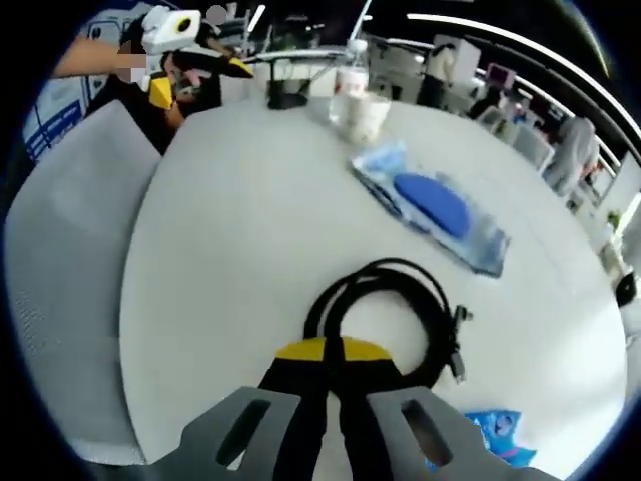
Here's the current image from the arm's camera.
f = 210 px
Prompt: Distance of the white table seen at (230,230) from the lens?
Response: 182 millimetres.

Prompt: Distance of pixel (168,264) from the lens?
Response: 151 millimetres.

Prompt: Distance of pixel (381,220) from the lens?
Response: 211 millimetres.

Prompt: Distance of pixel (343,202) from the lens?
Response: 221 millimetres.

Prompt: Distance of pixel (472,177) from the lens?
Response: 317 millimetres.

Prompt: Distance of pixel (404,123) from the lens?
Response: 436 millimetres.

